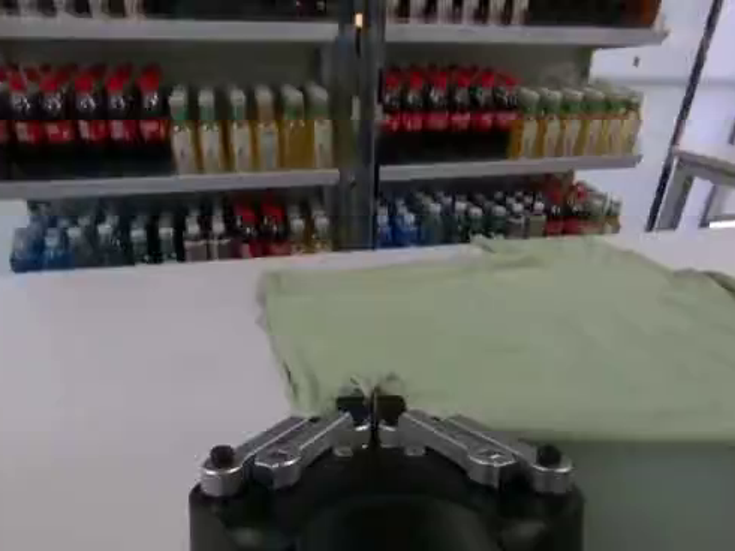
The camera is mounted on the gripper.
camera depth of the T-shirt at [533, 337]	20 inches
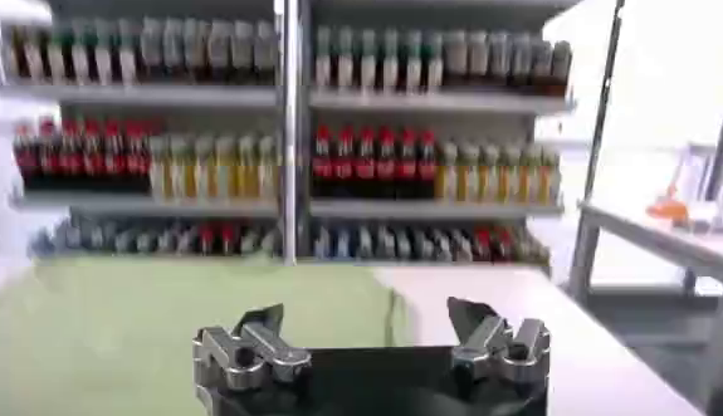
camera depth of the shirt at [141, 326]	19 inches
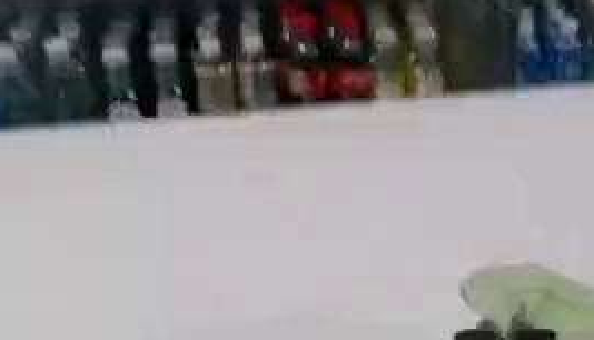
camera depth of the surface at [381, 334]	13 inches
